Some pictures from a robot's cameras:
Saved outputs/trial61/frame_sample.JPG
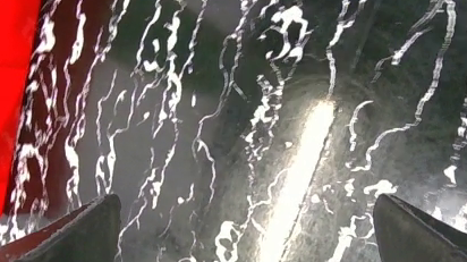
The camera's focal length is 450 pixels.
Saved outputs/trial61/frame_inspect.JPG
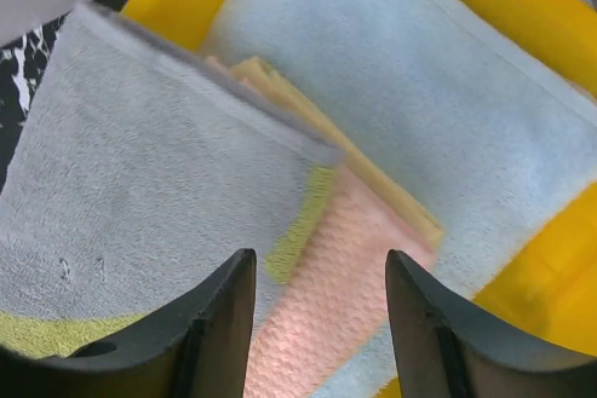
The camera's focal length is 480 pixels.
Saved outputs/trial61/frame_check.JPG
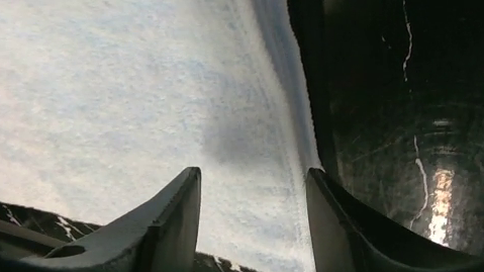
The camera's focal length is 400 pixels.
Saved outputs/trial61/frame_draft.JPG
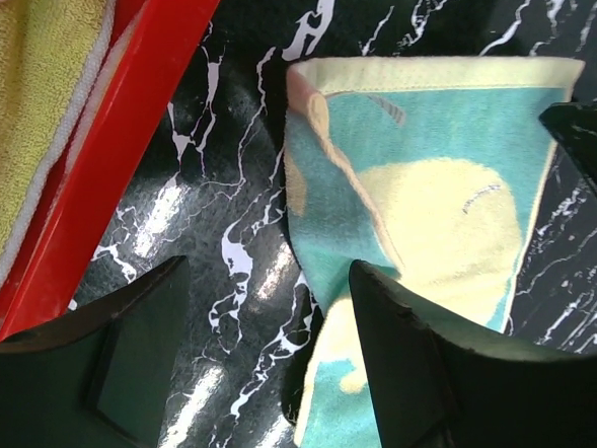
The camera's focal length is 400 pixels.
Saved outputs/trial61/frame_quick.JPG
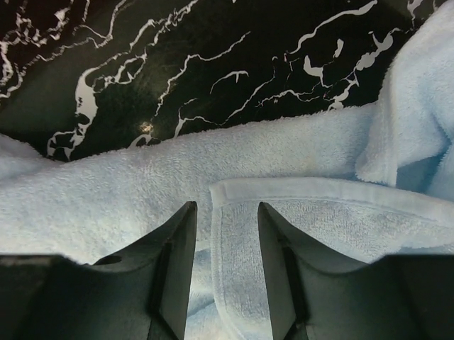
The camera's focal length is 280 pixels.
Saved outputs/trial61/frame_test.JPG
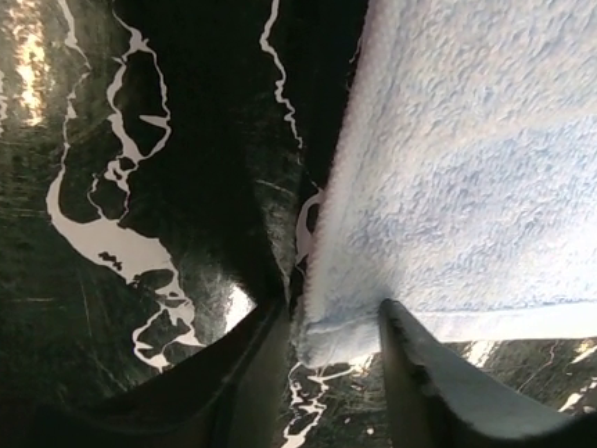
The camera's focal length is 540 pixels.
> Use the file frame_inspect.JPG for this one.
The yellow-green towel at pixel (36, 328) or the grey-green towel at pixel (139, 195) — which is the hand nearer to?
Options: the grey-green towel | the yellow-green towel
the grey-green towel
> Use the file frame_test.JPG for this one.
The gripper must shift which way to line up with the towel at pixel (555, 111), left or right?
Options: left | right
right
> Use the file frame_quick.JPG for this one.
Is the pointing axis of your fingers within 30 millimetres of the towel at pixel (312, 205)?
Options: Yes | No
No
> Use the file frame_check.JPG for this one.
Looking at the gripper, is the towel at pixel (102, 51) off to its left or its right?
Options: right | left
left
